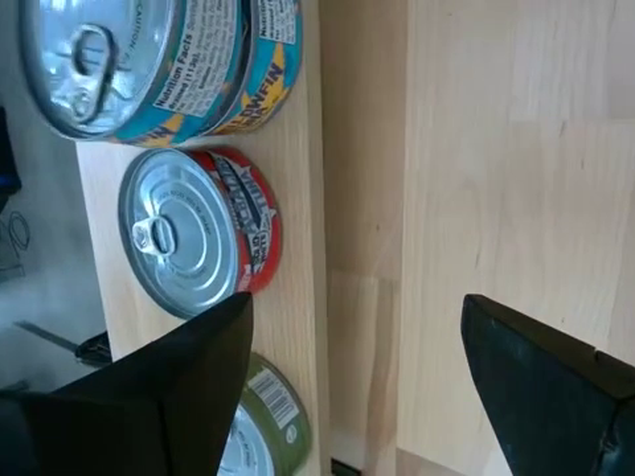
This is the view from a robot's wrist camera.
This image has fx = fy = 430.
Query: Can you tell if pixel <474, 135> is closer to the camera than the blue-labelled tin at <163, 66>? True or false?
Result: False
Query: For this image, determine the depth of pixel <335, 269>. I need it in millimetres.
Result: 248 mm
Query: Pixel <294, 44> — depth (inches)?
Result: 6.8 in
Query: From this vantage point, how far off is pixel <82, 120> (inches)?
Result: 5.7 in
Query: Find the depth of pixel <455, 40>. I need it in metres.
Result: 0.185 m
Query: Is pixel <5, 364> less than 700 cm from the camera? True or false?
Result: True
